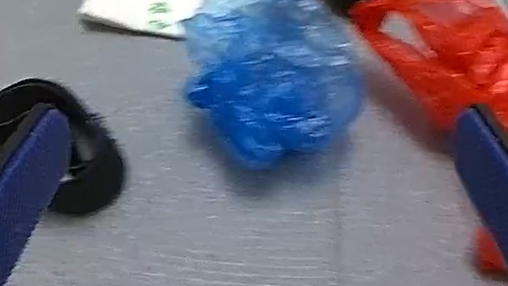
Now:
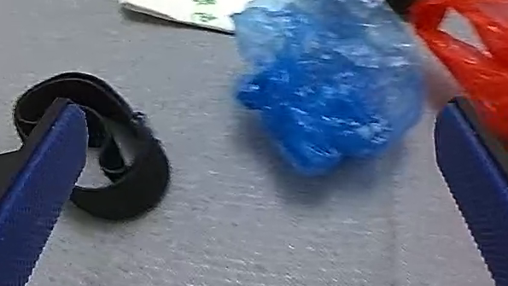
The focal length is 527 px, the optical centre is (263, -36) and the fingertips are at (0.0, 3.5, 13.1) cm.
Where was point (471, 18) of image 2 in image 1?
[411, 18]
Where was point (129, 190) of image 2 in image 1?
[88, 186]
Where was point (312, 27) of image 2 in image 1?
[254, 31]
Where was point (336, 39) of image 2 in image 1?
[277, 41]
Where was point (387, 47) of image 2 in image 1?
[327, 47]
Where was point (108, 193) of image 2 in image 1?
[69, 189]
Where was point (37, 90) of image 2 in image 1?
[1, 96]
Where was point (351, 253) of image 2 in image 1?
[298, 242]
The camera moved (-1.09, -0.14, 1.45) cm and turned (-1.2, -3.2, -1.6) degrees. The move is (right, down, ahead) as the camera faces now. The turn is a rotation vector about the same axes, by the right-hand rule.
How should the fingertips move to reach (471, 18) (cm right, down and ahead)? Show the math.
Match in image 1: (411, 18)
Lens distortion: too large to triangulate
Depth ≈ 21.1 cm
Right of the camera ≈ 8.9 cm
Down from the camera ≈ 2.3 cm
From the fingertips = (right, down, depth) - fingertips = (8.9, 2.3, 21.1) - (0.0, 3.5, 13.1) = (8.9, -1.2, 8.0) cm
Between the fingers? no
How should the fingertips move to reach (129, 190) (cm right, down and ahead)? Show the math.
Match in image 1: (88, 186)
Lens distortion: too large to triangulate
Depth ≈ 16.4 cm
Right of the camera ≈ -4.6 cm
Down from the camera ≈ 7.7 cm
From the fingertips = (right, down, depth) - fingertips = (-4.6, 7.7, 16.4) - (0.0, 3.5, 13.1) = (-4.6, 4.2, 3.3) cm
Between the fingers? no
